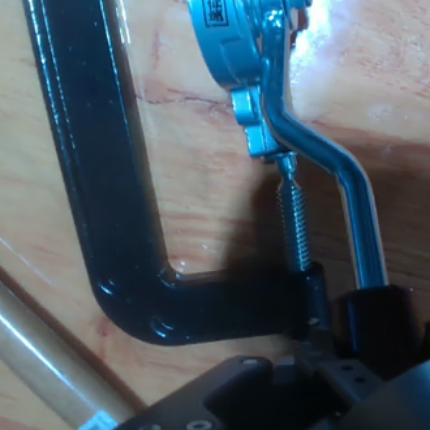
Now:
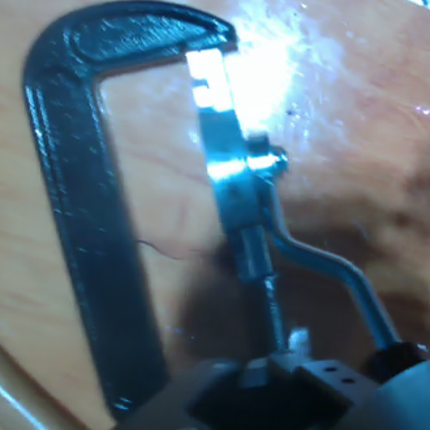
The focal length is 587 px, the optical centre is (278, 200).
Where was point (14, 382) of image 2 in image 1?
out of view
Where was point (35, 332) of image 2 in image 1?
out of view
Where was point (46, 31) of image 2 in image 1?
out of view
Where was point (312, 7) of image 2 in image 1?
out of view
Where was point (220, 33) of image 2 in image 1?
out of view
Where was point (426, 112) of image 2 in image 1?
out of view
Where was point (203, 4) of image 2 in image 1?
out of view
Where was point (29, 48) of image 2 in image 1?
out of view
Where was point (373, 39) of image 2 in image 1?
out of view
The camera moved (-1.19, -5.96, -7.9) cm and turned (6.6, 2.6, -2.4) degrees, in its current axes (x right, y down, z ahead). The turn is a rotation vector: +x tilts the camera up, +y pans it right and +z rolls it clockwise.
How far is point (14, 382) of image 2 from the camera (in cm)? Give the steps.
In image 1: out of view, so can't triangulate
Depth ≈ 39.5 cm
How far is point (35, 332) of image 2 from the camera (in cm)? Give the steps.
In image 1: out of view, so can't triangulate
Depth ≈ 40.4 cm
